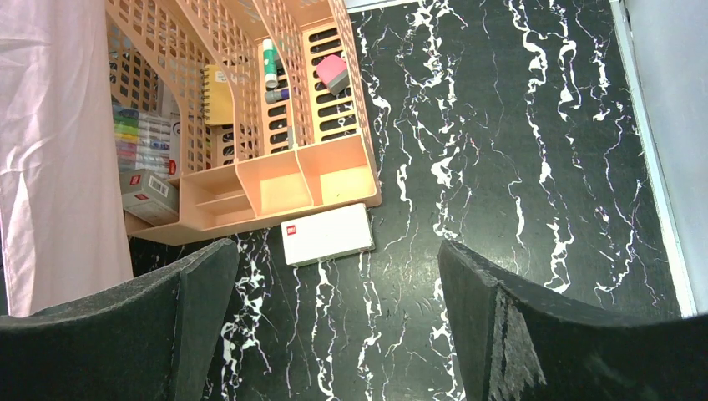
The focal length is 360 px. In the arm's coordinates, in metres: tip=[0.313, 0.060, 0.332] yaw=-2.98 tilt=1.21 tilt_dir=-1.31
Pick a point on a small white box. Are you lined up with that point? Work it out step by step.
Small white box: pixel (331, 234)
Spot straight below the gripper: (413, 298)
Gap right in the image ≈ -0.094 m
Gap up in the image ≈ 0.078 m
Image right, in the arm's axes = (cos(yaw), sin(yaw)) = (cos(-2.98), sin(-2.98)) = (-0.987, -0.161)
Image up, in the arm's axes = (-sin(yaw), cos(yaw)) = (0.161, -0.987)
Move = gap right × image right + gap up × image up = -0.094 × (-0.987, -0.161) + 0.078 × (0.161, -0.987) = (0.105, -0.062) m
New position = tip + move = (0.313, 0.060) + (0.105, -0.062) = (0.418, -0.002) m
Length of the move = √(0.105² + (-0.062)²) = 0.122 m
Lined up (within 0.02 m)? 0.122 ≥ 0.02, so no
